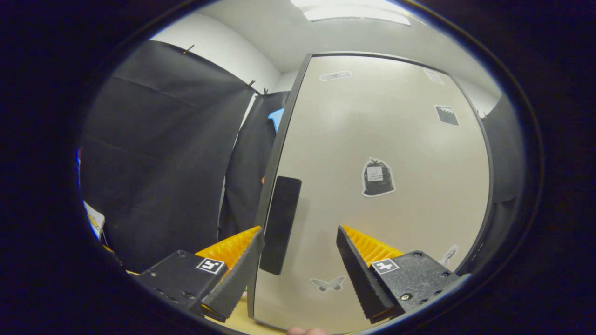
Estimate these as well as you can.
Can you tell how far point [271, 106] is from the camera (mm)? 854
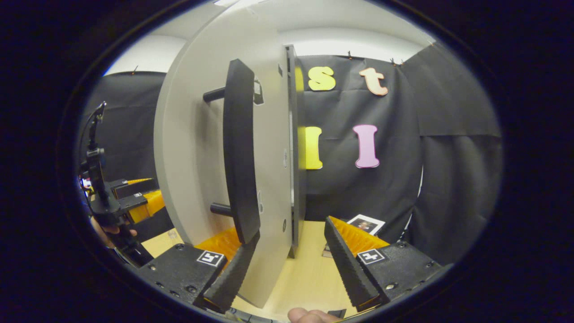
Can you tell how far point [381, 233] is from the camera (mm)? 752
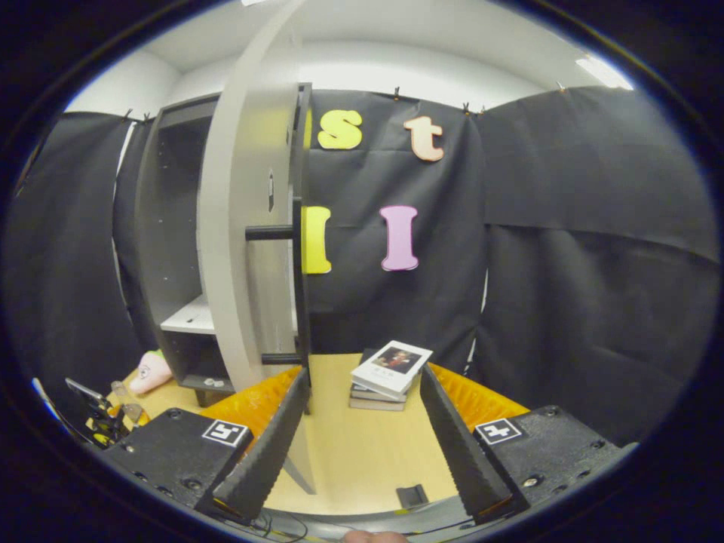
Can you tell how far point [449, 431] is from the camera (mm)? 78
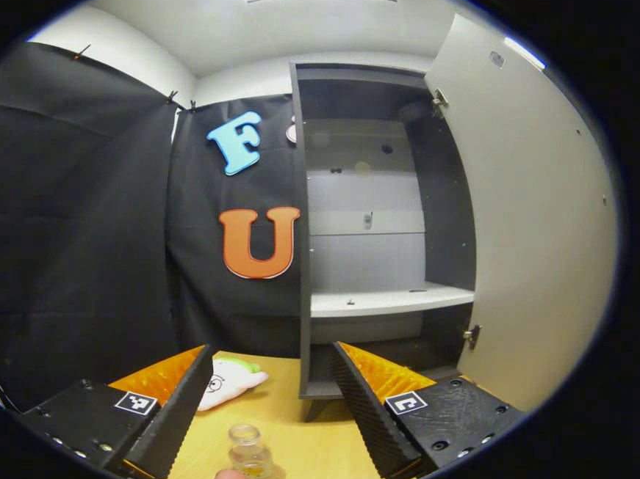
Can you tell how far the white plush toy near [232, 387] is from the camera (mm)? 406
